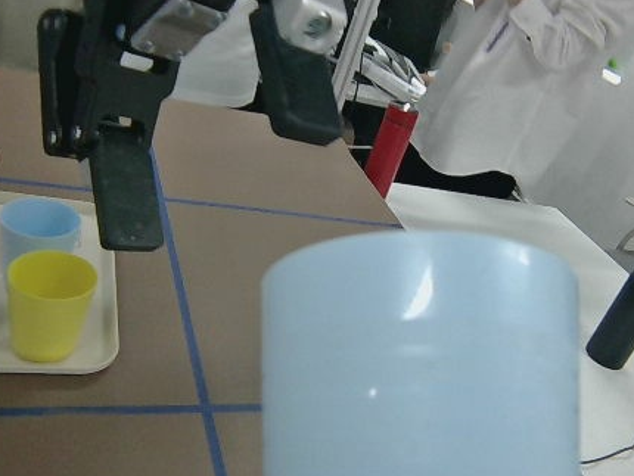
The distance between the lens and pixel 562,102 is 152.8cm.
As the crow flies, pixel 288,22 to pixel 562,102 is 146.1cm.
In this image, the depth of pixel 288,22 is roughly 20.6cm.
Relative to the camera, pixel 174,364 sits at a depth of 70.0cm.
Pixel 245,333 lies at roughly 77.5cm from the camera.
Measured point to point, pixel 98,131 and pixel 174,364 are 45.3cm apart.
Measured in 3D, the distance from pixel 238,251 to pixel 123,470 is 38.8cm.
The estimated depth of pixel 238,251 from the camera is 91.8cm.
